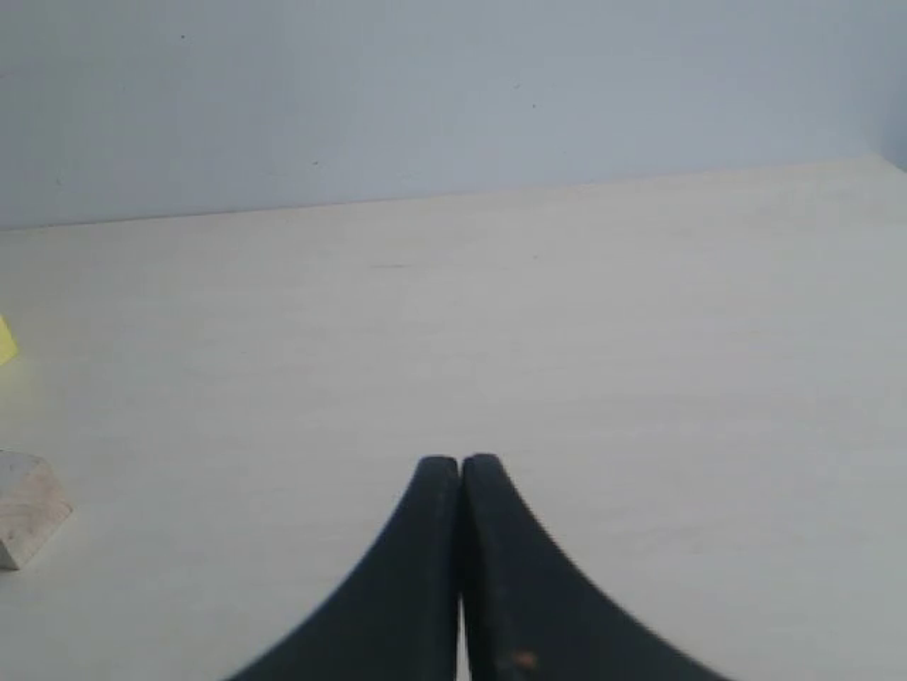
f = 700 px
if the hand moves 110 millimeters straight ahead, does it still fall short of the wooden cube at <29, 507>
(A) No
(B) Yes
Answer:
B
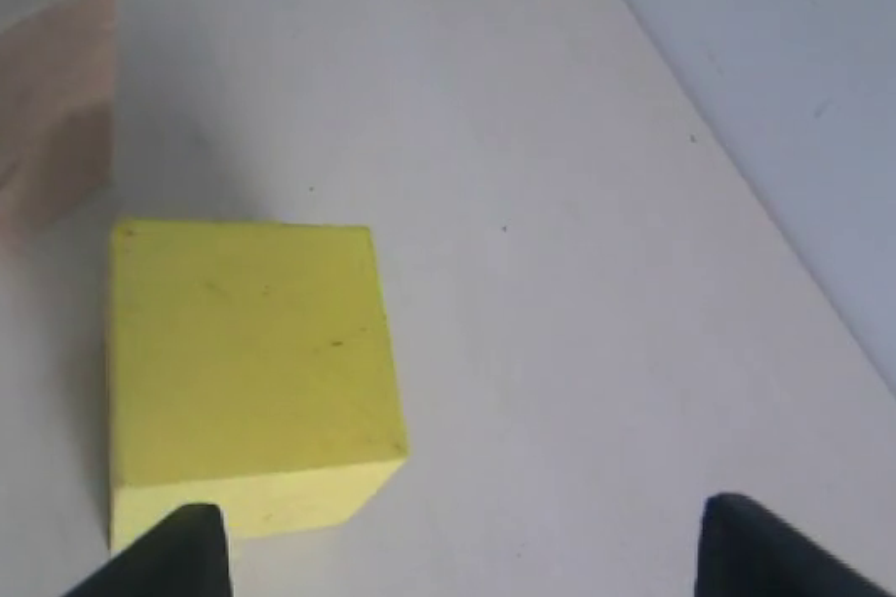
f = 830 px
if the hand moves 40 millimeters straight ahead, does it still fall short of the yellow cube at <249, 362>
(A) No
(B) Yes
Answer:
B
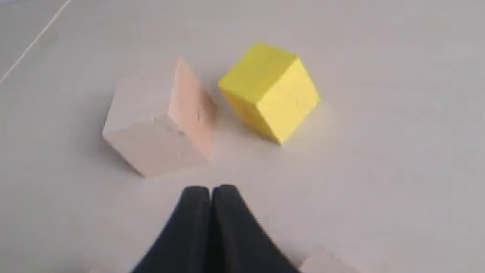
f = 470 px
if the hand moves 540 millimeters straight ahead, does it still fall short of the large cube at <161, 119>
(A) No
(B) Yes
Answer:
A
